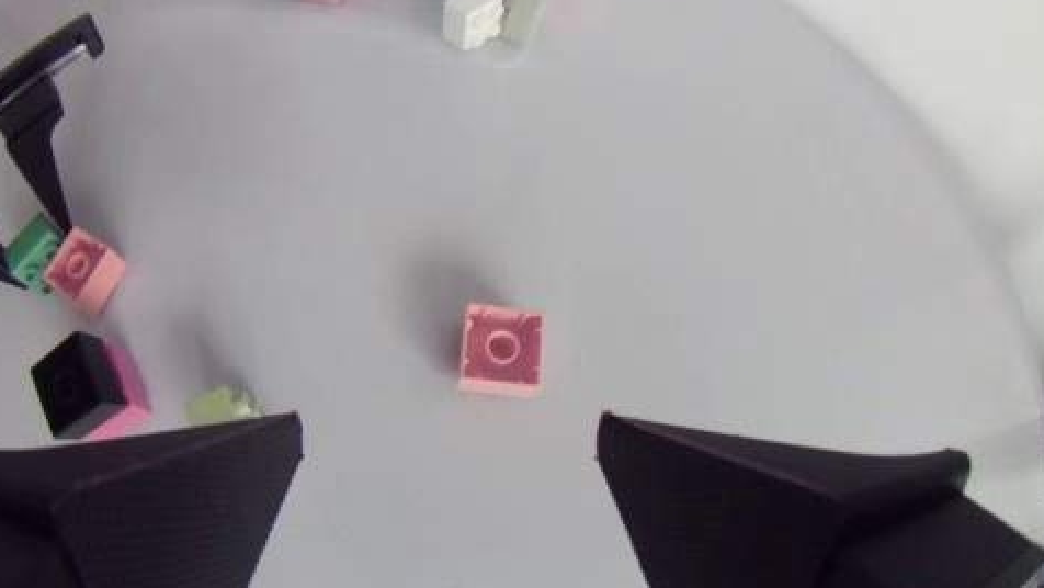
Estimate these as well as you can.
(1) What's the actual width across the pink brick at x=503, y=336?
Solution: 1.2 inches
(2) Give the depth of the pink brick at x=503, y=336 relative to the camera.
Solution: 7.8 inches
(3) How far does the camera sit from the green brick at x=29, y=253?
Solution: 7.0 inches
